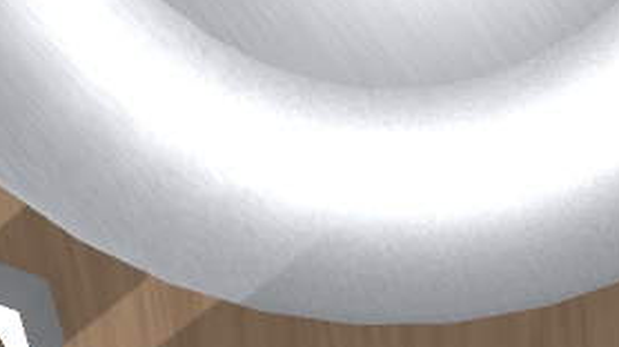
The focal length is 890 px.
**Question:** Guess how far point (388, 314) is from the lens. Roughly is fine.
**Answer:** Approximately 0.21 metres.

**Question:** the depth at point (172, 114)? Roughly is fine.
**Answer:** Depth: 0.21 metres.

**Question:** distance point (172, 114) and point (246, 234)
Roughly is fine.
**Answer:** I get 0.03 metres.

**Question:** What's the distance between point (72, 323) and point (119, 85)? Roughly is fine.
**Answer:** approx 0.07 metres

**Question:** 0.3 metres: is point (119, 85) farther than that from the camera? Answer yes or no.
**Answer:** no

